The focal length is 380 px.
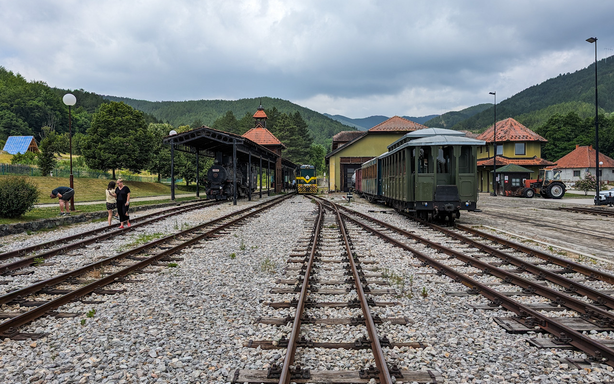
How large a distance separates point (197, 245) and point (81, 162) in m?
46.8

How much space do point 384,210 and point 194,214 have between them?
9820mm

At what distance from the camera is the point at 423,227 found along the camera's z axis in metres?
13.5

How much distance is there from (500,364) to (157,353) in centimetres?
330

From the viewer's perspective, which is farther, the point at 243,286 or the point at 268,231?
the point at 268,231

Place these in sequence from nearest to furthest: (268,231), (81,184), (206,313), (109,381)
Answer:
(109,381) < (206,313) < (268,231) < (81,184)

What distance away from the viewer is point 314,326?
446 centimetres

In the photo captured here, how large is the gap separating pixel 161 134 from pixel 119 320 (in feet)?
188

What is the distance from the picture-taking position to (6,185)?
13.4 meters

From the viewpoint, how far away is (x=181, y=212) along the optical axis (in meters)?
18.7

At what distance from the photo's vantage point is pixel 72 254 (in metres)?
8.80

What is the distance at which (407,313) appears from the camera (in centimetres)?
492

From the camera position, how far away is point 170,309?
203 inches

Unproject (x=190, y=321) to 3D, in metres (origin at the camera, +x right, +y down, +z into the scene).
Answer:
(-1.43, 1.58, 4.72)

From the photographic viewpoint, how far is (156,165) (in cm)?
5023

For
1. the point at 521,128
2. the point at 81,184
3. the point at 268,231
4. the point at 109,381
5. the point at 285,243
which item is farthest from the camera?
the point at 521,128

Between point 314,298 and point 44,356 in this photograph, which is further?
point 314,298

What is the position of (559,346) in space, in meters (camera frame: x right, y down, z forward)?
(2.56, 1.56, 3.90)

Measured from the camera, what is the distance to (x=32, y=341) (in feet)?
13.4

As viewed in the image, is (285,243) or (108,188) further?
(108,188)

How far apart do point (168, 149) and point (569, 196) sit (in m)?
46.3

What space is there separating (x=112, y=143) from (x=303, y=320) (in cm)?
4473

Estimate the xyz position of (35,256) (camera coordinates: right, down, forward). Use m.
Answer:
(-5.74, 1.36, 8.10)
